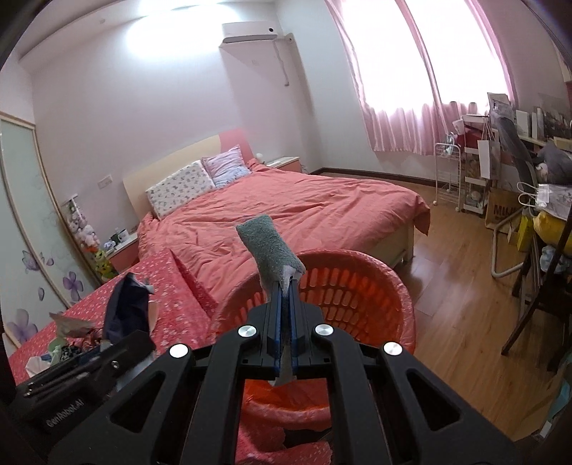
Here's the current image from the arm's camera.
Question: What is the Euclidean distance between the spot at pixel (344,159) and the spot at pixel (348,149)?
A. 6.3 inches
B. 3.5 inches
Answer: A

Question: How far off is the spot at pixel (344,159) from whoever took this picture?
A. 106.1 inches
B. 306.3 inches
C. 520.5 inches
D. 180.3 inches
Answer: A

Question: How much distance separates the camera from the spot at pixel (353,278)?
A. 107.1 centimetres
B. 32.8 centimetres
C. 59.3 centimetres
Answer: B

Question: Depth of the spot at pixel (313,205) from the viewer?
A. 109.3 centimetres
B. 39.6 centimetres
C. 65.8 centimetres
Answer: A

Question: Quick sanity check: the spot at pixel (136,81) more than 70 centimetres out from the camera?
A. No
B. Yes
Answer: B

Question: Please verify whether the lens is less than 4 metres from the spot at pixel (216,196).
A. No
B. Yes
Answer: B

